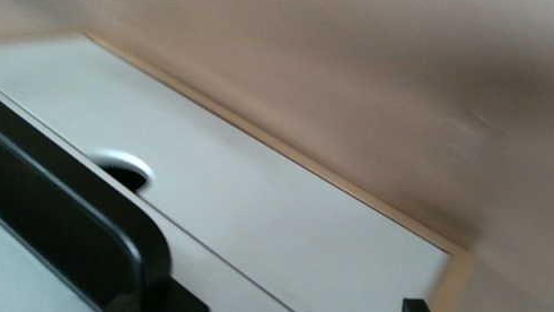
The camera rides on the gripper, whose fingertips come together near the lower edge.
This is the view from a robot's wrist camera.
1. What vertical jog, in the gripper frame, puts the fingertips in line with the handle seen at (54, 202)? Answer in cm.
up 3.4
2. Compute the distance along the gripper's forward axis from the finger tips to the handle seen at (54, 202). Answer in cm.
2.6
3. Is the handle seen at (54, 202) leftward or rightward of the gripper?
left
